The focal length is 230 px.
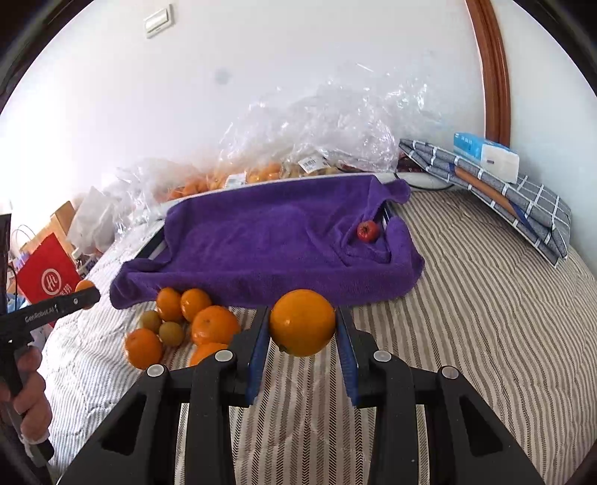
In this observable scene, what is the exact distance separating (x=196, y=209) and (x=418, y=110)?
0.385 meters

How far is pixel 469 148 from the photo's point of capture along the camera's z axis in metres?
0.306

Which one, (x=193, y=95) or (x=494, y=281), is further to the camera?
(x=193, y=95)

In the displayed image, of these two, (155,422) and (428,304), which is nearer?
(155,422)

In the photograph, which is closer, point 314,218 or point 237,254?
point 237,254

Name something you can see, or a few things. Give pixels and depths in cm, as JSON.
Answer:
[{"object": "striped quilted bed", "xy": [466, 299], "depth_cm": 16.9}]

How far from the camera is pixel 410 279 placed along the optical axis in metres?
0.177

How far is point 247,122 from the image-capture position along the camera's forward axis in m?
0.430

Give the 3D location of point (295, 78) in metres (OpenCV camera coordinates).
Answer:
(-0.015, -0.373, 0.385)

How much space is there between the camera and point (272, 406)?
13.2 centimetres

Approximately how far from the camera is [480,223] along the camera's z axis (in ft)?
0.819

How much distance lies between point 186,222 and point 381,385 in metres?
0.375

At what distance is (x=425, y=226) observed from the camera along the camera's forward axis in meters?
0.264

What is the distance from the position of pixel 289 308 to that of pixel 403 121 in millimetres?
321

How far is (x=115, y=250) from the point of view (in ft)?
1.242

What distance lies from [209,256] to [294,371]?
0.191m

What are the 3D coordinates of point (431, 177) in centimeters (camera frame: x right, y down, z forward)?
(20.9, -12.3, 31.6)

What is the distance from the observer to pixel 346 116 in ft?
1.207
